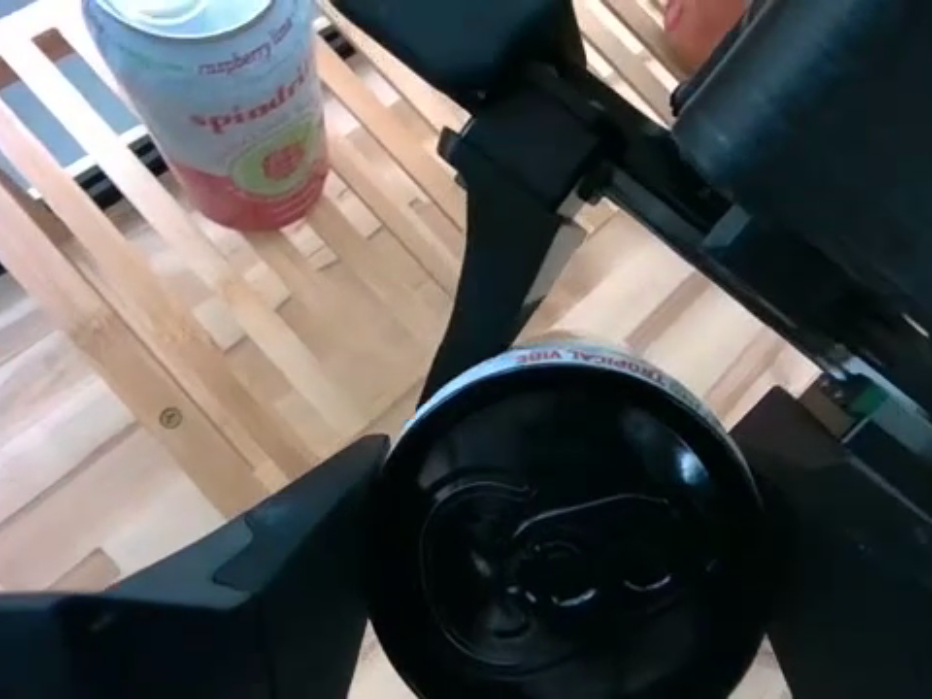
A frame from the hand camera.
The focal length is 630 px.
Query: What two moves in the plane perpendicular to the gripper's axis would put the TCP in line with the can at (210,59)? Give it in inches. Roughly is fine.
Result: 4 inches to the left, 3 inches up
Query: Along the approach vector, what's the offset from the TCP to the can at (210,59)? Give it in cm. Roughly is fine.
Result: ~10 centimeters
